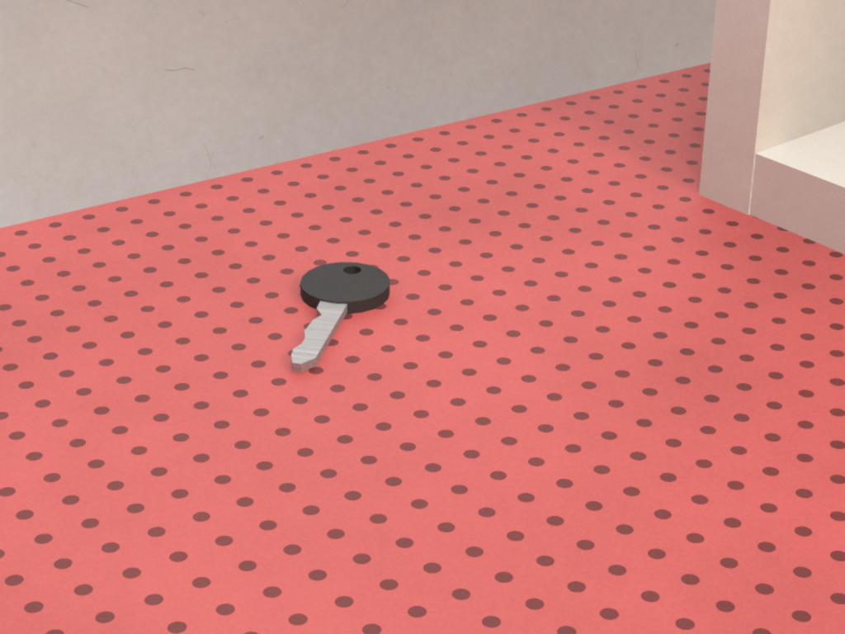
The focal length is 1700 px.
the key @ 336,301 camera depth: 36.1 cm.
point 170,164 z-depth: 65.7 cm.
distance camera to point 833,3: 40.0 cm.
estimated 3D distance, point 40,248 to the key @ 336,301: 7.6 cm.
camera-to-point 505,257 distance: 38.7 cm.
